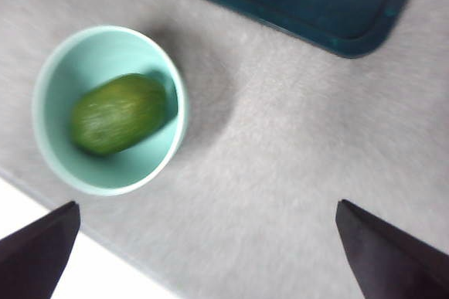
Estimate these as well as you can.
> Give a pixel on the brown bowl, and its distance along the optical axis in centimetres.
no brown bowl visible
